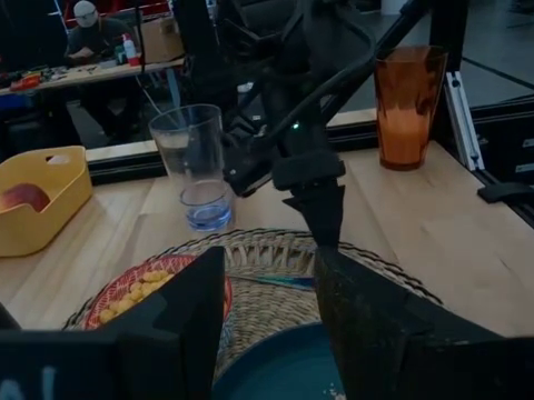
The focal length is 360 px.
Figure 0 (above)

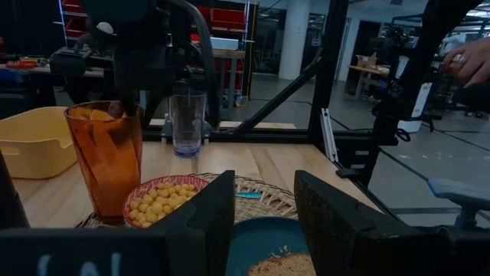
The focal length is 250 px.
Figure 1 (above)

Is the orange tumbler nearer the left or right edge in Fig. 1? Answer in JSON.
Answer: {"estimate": "left"}
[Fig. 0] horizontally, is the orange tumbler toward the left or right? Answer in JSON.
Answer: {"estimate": "right"}
